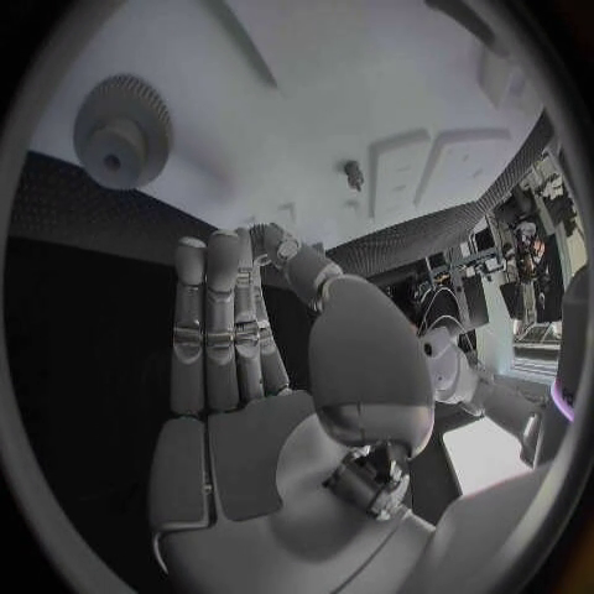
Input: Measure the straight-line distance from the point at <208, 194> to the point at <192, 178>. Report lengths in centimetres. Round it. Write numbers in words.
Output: two centimetres
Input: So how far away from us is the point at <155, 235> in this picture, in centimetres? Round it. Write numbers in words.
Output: fourteen centimetres
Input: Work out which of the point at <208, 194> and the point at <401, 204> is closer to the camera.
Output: the point at <208, 194>
